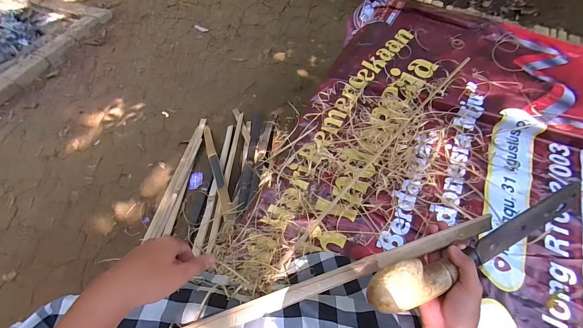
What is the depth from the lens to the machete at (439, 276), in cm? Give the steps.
Edge pixels: (367, 291), (579, 194)
Physical size across the line of sight ≈ 30.5 cm
Apparent size = √((579 − 367)² + (291 − 194)²) = 233 px
Focal length ≈ 270 px
Depth = focal length × physical size / apparent size = 270 × 30.5 / 233 = 35.3 cm
